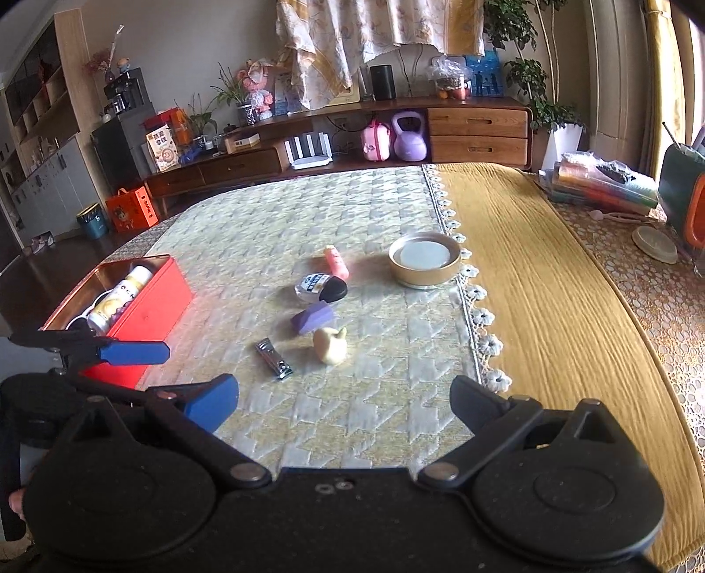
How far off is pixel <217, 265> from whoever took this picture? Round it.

43 centimetres.

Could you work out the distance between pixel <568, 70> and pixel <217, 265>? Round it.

182 centimetres.

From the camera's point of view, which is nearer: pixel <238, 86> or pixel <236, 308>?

Pixel <236, 308>.

